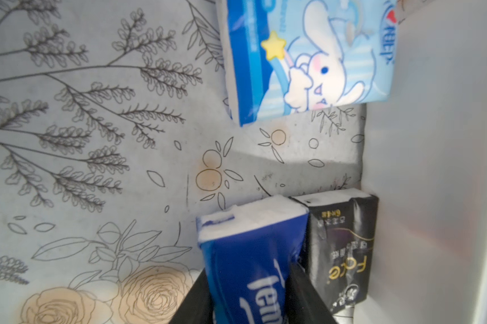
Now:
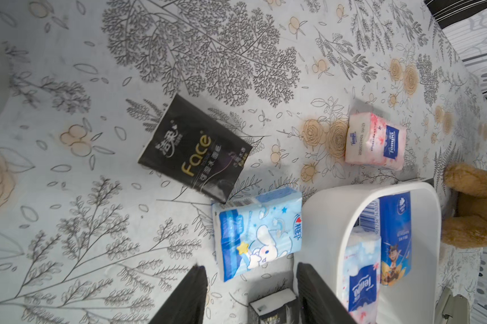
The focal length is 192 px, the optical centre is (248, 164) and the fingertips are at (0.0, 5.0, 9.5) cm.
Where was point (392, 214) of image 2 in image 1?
out of view
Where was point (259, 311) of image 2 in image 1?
[308, 203]
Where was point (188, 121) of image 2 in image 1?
out of view
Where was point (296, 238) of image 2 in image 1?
[384, 58]
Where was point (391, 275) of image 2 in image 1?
out of view
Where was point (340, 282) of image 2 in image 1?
out of view
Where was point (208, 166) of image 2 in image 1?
out of view
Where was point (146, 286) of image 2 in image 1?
[110, 130]
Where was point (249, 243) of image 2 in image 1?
[288, 40]
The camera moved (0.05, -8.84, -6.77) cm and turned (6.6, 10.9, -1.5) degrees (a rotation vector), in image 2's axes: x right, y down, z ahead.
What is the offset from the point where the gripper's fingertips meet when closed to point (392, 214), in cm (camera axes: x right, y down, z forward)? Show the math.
Same point in image 1: out of view, so can't triangulate
Depth by eye ≈ 16.7 cm
Right of the camera ≈ 12.5 cm
Down from the camera ≈ 4.1 cm
Offset = (right, down, depth) − fingertips = (12.5, 4.1, 16.7) − (0.0, 5.0, 9.5) = (12.5, -0.9, 7.2) cm
Would closing now pinch that exact spot? no
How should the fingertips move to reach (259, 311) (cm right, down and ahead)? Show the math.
Same point in image 1: (308, 203)
Lens distortion: small, but non-square pixels can throw off triangulation
Depth by eye ≈ 16.5 cm
Right of the camera ≈ 1.0 cm
Down from the camera ≈ 11.9 cm
Offset = (right, down, depth) − fingertips = (1.0, 11.9, 16.5) − (0.0, 5.0, 9.5) = (1.0, 6.9, 7.0) cm
Would closing now pinch that exact spot? no
